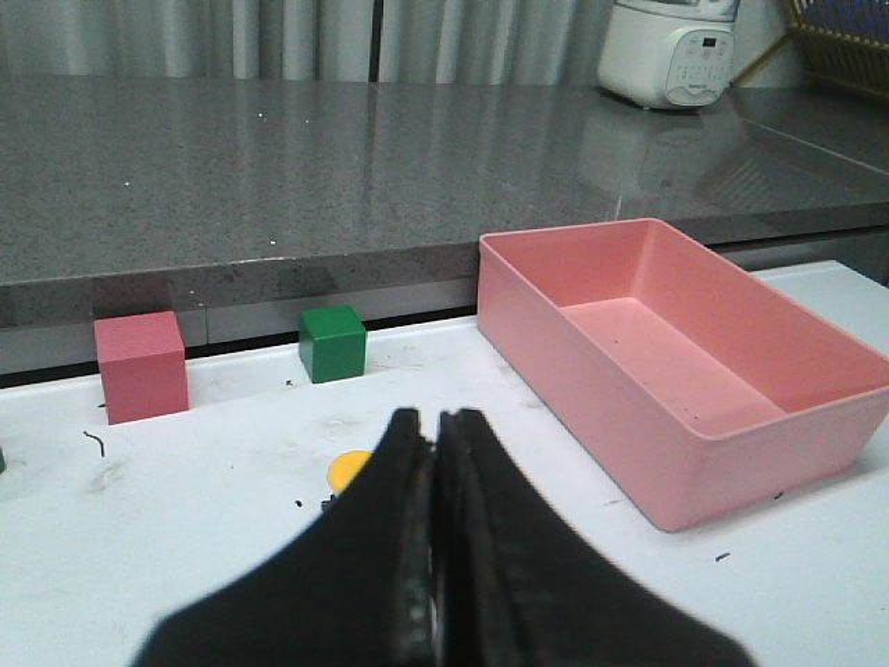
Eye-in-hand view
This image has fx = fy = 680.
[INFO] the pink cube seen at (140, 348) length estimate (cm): 8.1
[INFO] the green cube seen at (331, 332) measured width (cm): 6.1
